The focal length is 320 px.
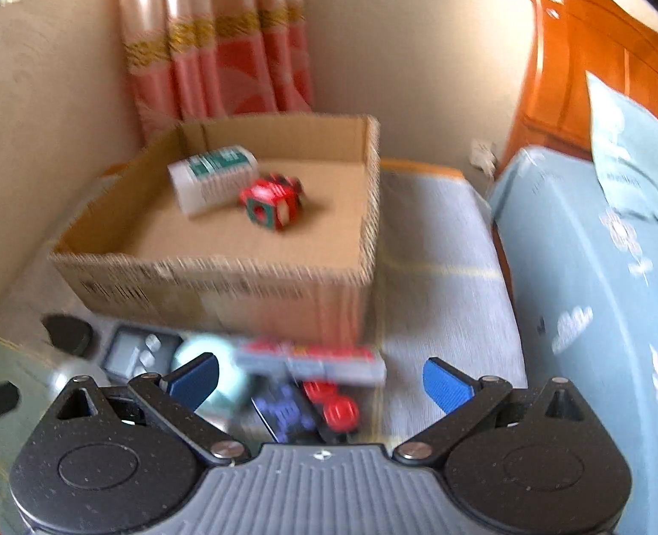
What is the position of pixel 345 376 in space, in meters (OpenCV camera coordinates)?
(0.009, 0.061, 0.170)

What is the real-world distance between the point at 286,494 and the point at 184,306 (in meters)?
0.186

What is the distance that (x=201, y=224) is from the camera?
0.965ft

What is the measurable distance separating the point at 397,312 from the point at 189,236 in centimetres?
20.3

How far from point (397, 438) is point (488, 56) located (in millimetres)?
1089

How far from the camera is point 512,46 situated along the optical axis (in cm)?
70.4

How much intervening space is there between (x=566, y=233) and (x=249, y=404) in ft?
2.315

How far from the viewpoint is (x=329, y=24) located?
772 millimetres

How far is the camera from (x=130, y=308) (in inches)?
8.56

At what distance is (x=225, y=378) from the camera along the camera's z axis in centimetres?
18.8

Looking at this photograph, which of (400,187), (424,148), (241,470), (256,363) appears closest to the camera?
(241,470)

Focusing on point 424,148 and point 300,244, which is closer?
point 300,244

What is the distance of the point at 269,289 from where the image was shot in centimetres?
17.7

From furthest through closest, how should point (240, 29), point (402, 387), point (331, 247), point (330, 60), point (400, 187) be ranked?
point (330, 60) > point (240, 29) > point (400, 187) > point (331, 247) > point (402, 387)

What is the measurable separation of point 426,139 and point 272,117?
850mm

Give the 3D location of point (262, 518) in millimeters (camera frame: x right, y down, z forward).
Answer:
(-10, 39, 37)

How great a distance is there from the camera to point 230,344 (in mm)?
208

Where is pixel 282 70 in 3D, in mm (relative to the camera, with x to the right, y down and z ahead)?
(-105, -463, 635)

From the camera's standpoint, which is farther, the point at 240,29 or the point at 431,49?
the point at 431,49

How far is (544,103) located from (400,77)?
0.462 metres

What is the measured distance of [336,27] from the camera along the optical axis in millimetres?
775

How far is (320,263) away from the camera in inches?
10.17

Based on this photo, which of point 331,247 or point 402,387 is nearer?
point 402,387
